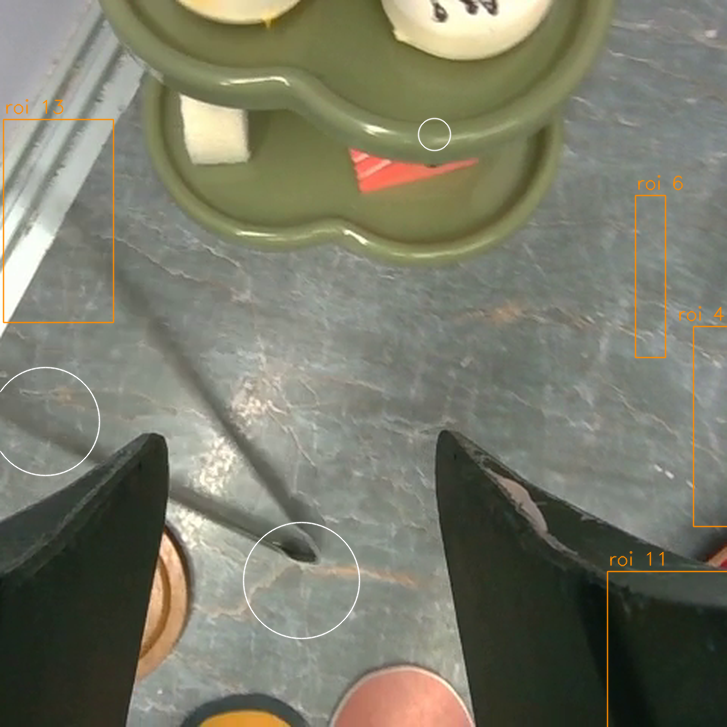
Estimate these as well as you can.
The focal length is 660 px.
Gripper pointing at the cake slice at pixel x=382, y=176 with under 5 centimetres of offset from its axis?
Nope.

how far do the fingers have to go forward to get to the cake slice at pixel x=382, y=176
25.2 centimetres.

